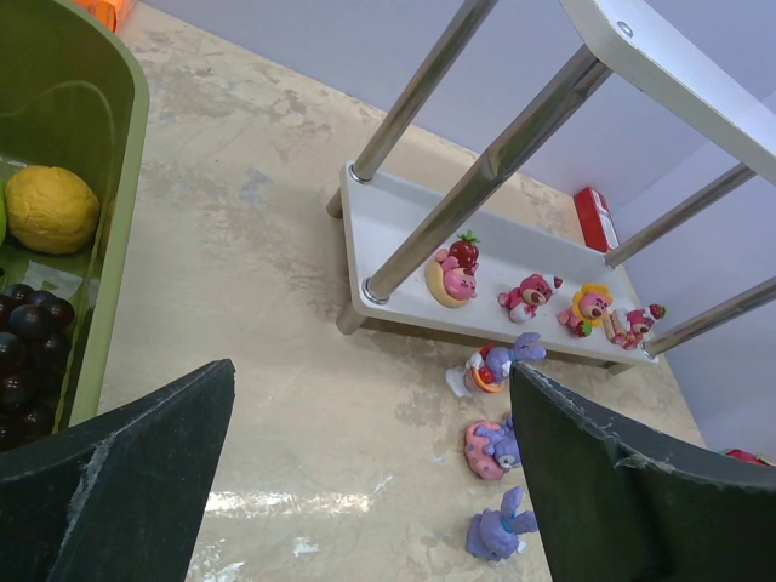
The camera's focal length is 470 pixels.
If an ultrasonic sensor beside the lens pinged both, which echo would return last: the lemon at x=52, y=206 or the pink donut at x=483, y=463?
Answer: The pink donut.
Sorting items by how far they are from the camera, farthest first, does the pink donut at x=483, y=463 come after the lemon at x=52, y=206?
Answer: No.
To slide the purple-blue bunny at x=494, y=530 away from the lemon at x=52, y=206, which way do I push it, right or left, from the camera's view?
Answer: Right.
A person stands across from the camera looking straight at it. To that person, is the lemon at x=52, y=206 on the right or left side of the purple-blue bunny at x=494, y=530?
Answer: Right.
